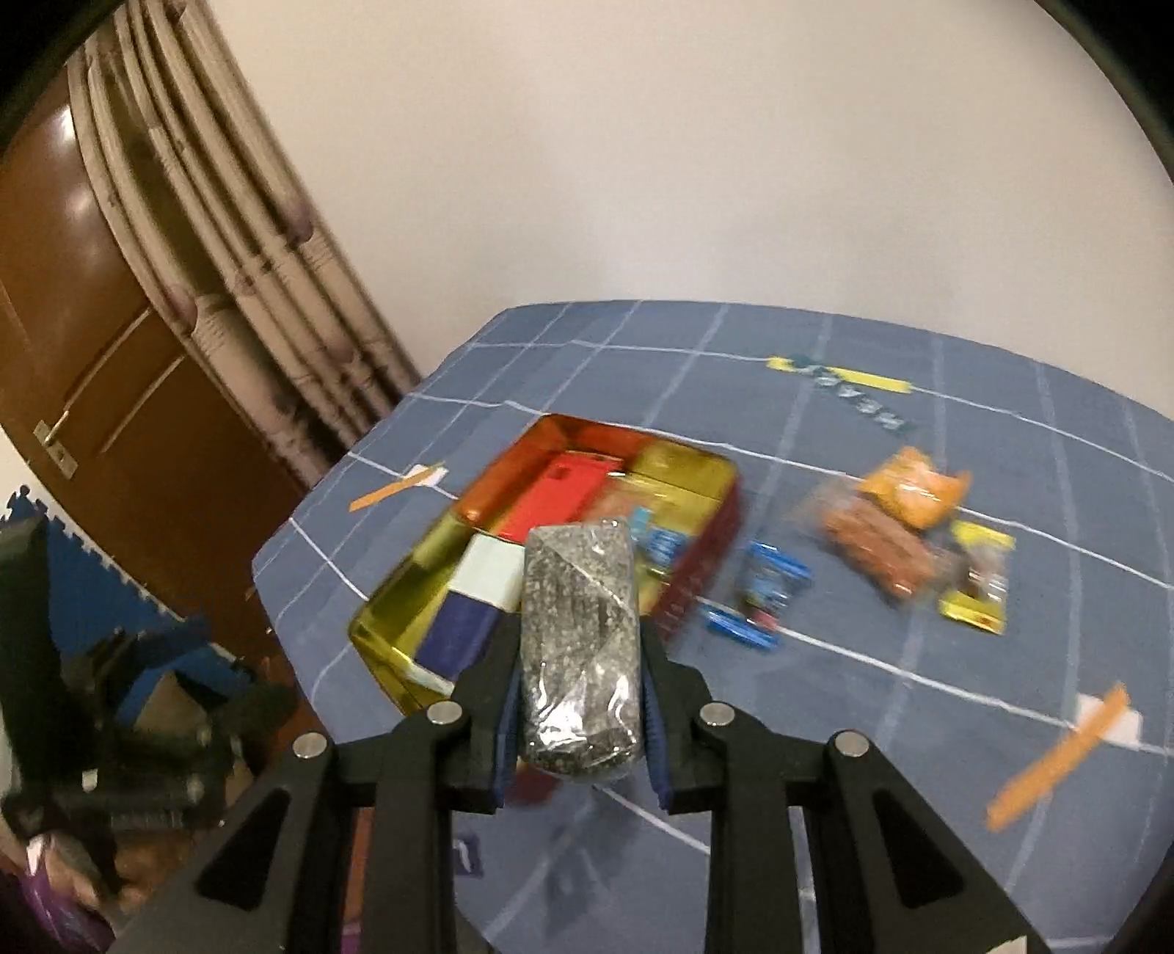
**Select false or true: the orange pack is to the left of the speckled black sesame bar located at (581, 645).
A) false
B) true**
A

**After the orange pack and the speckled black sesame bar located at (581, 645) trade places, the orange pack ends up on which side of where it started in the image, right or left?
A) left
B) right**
A

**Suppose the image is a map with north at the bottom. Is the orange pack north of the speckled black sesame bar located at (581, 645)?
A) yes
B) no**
B

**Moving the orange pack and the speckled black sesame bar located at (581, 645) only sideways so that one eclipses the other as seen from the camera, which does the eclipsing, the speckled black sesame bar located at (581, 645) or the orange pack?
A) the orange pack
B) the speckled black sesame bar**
B

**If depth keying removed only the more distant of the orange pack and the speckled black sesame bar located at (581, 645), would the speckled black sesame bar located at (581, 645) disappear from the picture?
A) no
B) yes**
A

